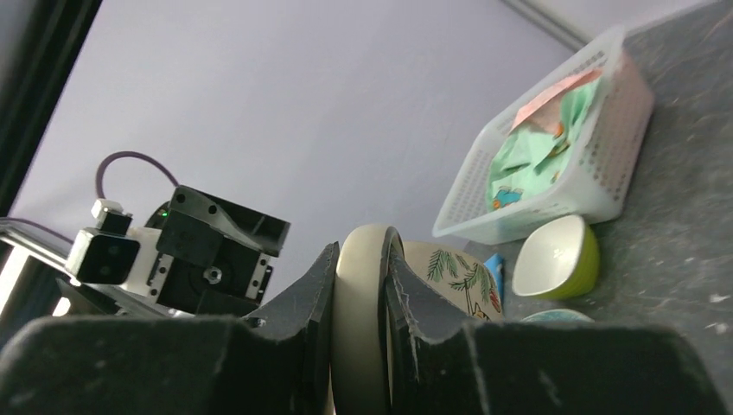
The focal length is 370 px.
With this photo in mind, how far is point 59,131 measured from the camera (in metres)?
0.825

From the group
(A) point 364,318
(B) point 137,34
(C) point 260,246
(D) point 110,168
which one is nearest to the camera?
(A) point 364,318

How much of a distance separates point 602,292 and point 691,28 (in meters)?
0.399

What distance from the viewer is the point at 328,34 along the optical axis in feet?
2.595

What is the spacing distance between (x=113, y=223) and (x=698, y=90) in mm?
630

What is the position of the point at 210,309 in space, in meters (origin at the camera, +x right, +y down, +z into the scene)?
(-0.135, 0.088, 0.325)

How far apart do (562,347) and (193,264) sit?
0.347 metres

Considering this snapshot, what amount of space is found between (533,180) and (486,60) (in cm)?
33.7

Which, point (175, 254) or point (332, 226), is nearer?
point (175, 254)

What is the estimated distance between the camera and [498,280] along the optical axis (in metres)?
0.583

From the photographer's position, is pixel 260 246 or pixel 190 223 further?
pixel 190 223

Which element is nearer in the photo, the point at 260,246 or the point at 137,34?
the point at 260,246

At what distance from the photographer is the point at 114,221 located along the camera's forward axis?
1.048 ft

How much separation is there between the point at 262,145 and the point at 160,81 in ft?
0.839

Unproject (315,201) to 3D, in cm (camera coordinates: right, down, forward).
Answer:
(-11.1, -1.8, 85.6)

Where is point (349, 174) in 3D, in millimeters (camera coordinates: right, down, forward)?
(-34, -78, 845)

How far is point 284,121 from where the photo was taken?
824 mm

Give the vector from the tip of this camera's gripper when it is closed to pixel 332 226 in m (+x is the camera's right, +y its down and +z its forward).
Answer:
(-0.073, 0.023, 0.718)

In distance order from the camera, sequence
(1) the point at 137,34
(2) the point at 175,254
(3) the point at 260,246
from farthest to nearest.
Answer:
(1) the point at 137,34
(2) the point at 175,254
(3) the point at 260,246

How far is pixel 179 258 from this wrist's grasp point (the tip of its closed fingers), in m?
0.231

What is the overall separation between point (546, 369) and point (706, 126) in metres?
0.507

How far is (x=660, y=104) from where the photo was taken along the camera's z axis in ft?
1.547

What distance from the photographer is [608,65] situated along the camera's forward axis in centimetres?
42.0

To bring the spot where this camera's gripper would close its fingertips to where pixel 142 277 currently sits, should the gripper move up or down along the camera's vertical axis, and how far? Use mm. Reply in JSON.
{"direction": "down", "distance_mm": 44}

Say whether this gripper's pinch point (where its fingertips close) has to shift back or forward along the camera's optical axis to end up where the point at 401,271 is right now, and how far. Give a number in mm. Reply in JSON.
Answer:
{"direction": "back", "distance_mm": 41}

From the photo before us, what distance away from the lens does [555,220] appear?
1.503 feet

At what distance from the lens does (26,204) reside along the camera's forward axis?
854 millimetres
